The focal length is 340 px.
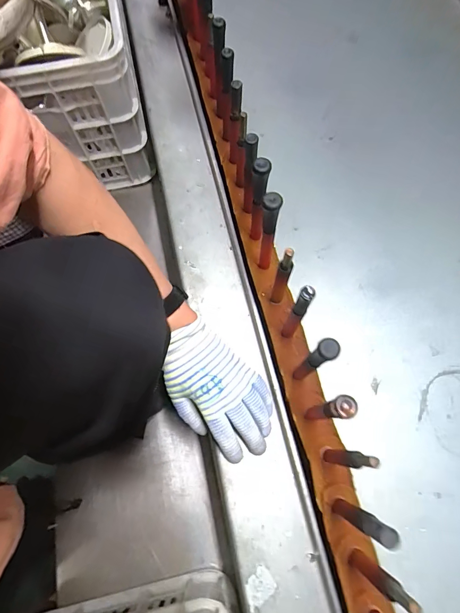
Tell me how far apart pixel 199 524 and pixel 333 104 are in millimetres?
795

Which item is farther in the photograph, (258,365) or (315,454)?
(258,365)

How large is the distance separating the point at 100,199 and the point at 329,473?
397 mm

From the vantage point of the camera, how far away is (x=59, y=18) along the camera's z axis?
0.66 m

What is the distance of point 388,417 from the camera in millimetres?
441

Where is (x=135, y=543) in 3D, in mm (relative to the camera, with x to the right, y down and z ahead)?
(-152, 381, 544)

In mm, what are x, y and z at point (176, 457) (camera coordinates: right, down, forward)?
(-92, 261, 585)

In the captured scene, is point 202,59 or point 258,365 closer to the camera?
point 258,365

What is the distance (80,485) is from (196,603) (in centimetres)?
26.4

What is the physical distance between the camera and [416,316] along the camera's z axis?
1.604ft

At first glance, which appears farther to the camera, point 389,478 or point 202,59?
point 202,59

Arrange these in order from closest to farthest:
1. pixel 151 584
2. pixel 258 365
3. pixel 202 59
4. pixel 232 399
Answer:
pixel 232 399
pixel 258 365
pixel 151 584
pixel 202 59

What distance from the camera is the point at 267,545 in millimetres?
389

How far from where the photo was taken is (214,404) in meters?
0.40

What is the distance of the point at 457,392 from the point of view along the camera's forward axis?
455 millimetres

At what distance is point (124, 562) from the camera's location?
532 millimetres

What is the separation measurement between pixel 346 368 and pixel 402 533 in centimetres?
19.4

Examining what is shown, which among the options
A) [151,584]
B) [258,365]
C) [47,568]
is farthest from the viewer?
[47,568]

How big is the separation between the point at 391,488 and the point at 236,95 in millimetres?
538

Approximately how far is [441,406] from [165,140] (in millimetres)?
605

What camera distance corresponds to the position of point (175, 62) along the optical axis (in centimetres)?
69.0

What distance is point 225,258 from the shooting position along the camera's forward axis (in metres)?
0.53

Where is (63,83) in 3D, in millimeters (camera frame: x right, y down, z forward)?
(-270, -362, 550)
